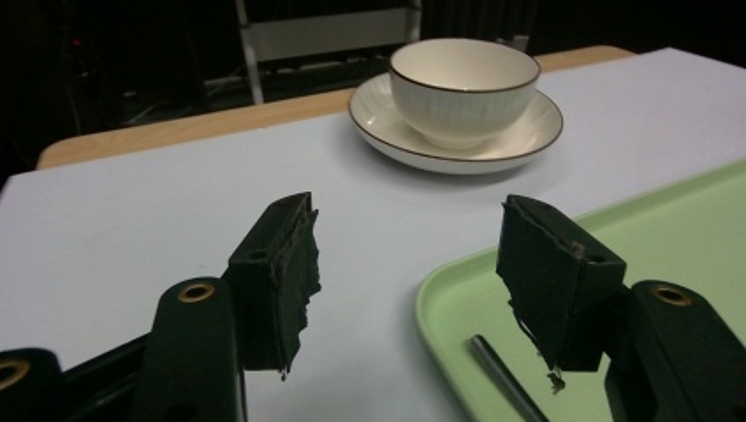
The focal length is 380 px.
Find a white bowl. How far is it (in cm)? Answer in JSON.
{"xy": [461, 80], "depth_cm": 33.6}
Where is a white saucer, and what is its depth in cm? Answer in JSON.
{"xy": [382, 118], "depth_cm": 35.1}
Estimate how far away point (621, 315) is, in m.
0.071
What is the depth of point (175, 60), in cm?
141.9
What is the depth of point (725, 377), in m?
0.052
